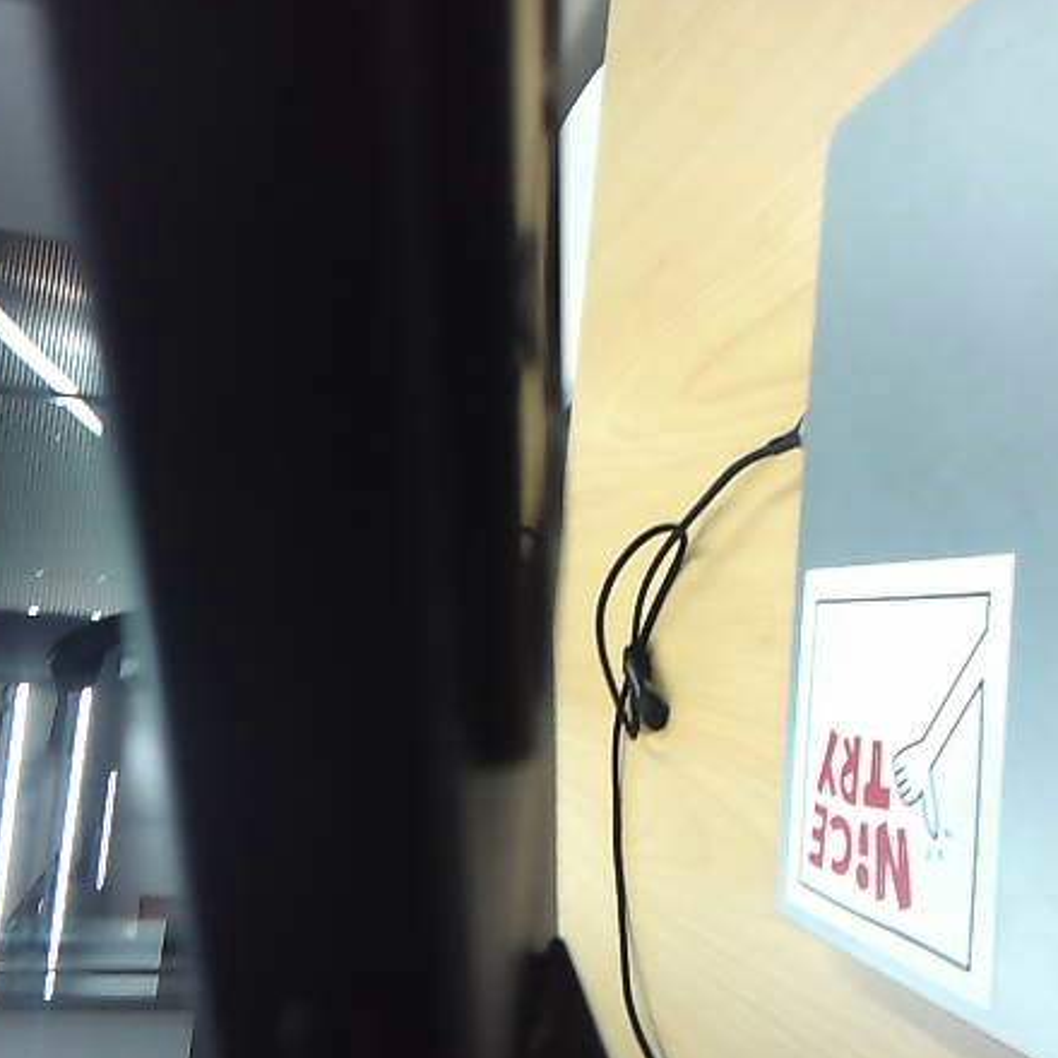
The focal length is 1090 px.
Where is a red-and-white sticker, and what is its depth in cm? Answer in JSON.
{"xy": [905, 640], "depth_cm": 25.5}
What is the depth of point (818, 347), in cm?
31.5
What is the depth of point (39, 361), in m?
4.462
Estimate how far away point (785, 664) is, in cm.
36.1
